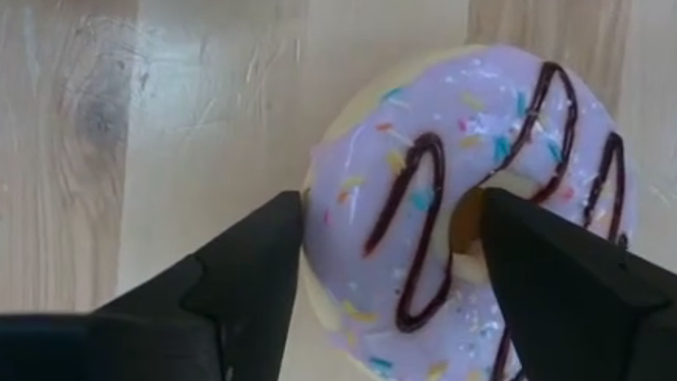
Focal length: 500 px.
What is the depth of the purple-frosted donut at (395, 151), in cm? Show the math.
True span ≈ 7.5 cm
Opposite edges: (366, 366), (553, 62)
Span in the image = √((553 - 366)² + (366 - 62)²) = 357 px
Distance = focal length × true span / span in the image = 500 × 7.5 / 357 = 10.5 cm
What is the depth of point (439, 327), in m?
0.10
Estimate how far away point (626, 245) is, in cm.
11.3
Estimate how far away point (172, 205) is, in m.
0.13
